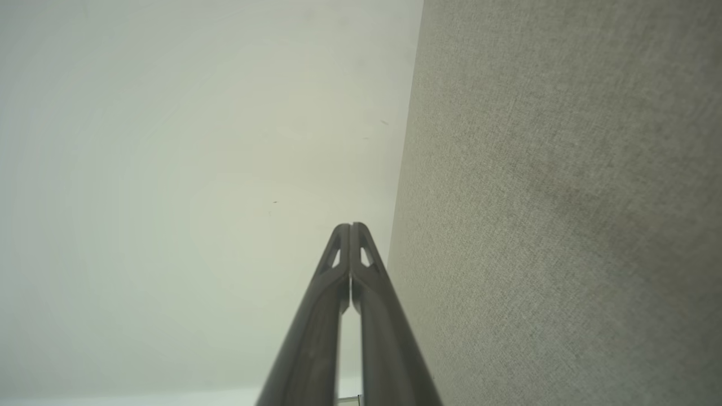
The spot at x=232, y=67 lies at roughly 43.6 cm from the camera.
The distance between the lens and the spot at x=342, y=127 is 50.5 cm.
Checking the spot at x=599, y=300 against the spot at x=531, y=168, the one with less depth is the spot at x=599, y=300.
